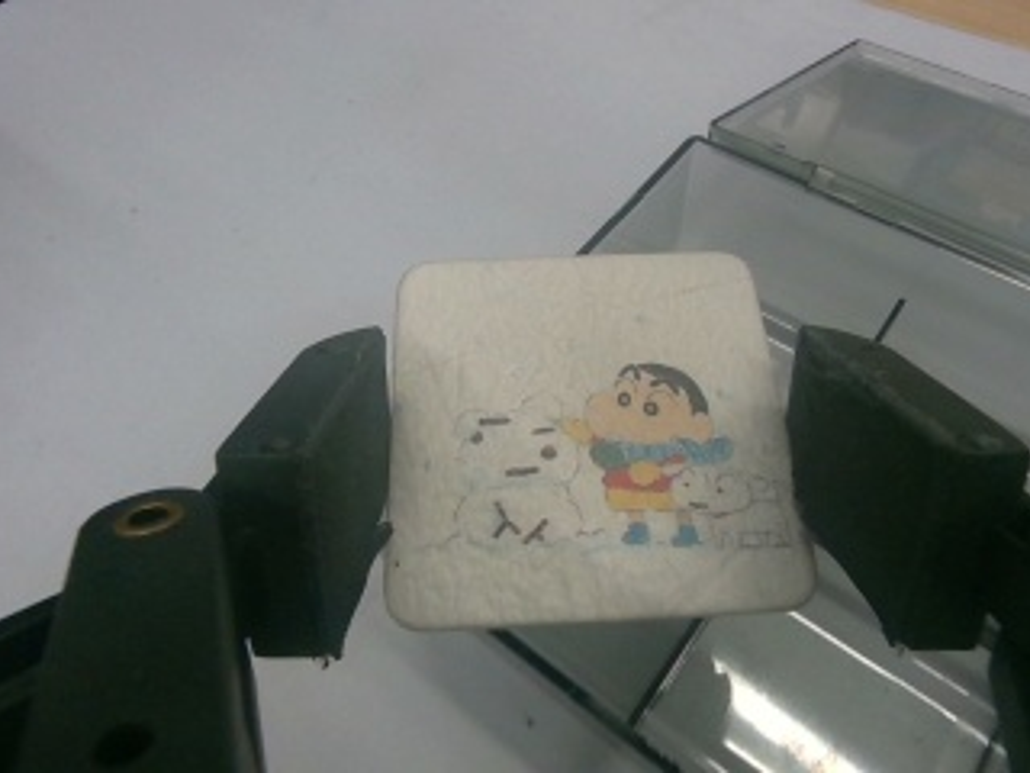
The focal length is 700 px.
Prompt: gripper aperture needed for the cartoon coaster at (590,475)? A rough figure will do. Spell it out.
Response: fifty millimetres

